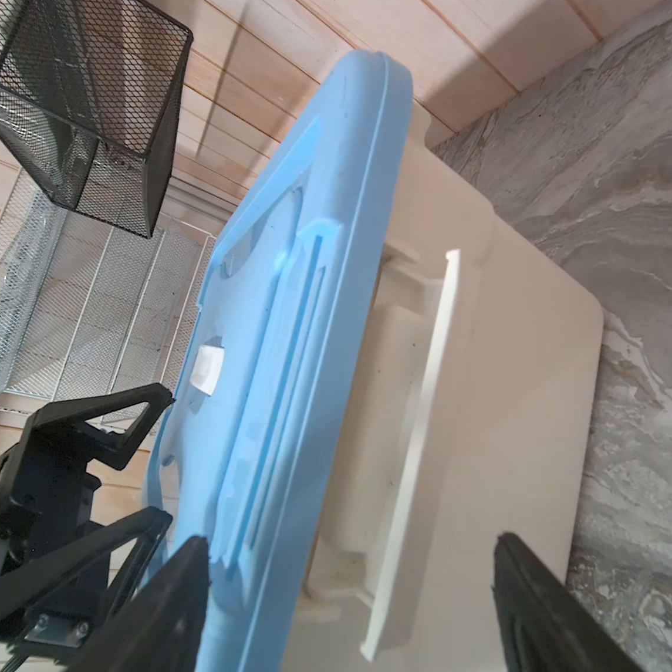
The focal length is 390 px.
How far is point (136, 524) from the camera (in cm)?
19.2
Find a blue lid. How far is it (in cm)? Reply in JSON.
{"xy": [280, 349], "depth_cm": 12.5}
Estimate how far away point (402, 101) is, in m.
0.122
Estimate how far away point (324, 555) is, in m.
0.110
